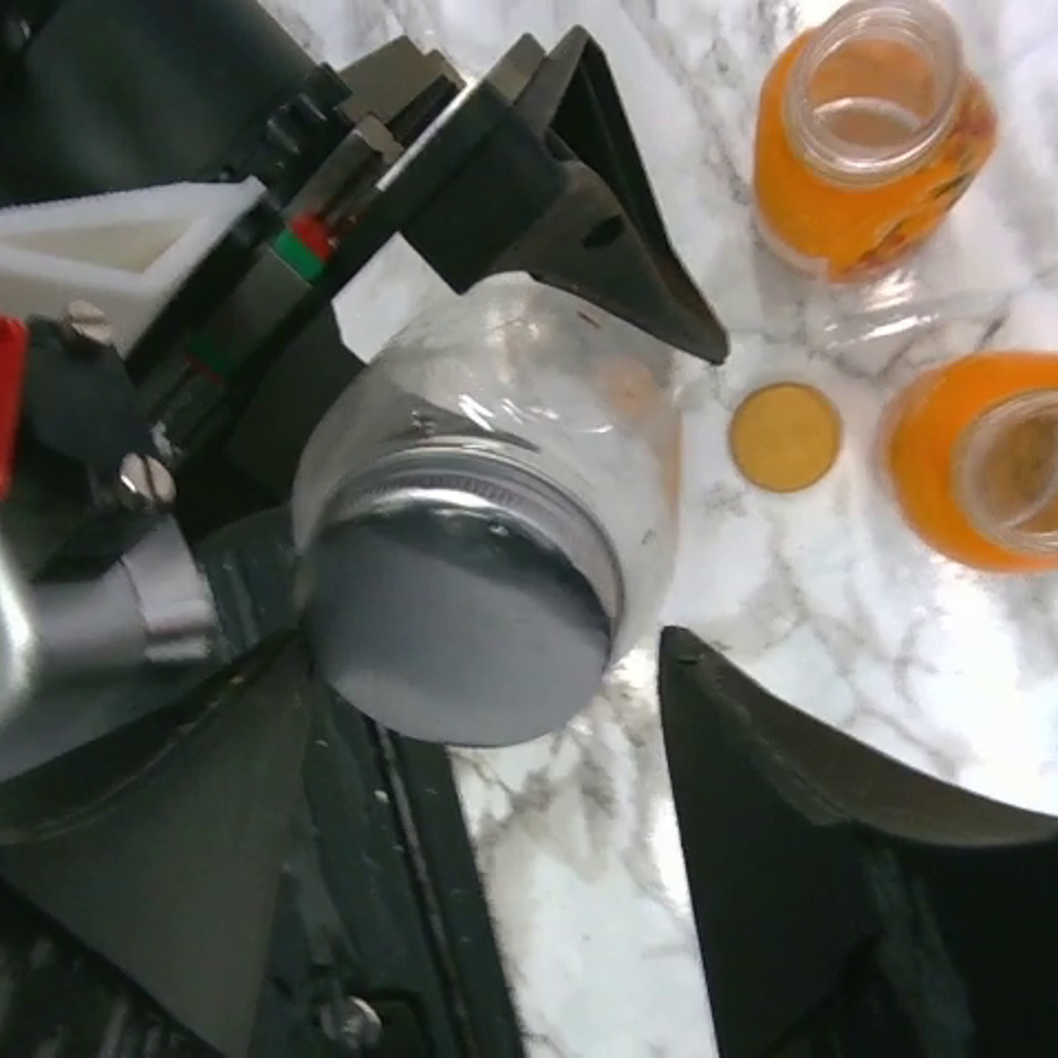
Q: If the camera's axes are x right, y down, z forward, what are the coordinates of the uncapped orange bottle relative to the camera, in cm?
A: [8.3, -9.5, 20.3]
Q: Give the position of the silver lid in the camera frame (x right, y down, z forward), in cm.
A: [-1.0, 1.4, 13.4]
